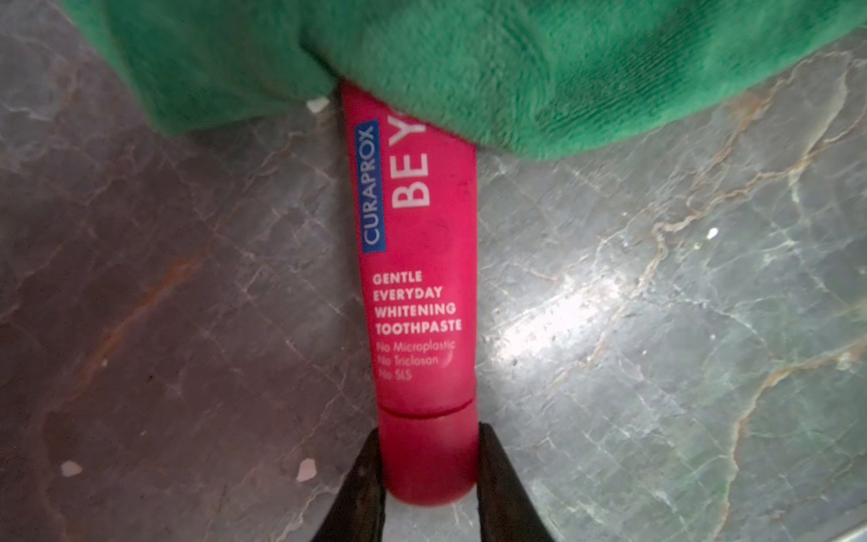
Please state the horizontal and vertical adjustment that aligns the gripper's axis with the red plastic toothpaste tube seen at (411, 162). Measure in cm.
Left by 0.5 centimetres / up by 7.6 centimetres
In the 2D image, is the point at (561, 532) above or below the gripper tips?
Below
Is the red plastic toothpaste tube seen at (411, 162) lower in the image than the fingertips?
No
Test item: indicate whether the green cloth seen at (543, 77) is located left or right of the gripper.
Right
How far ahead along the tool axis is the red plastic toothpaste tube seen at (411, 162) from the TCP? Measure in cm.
1.7 centimetres
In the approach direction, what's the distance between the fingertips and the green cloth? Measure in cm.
3.5 centimetres
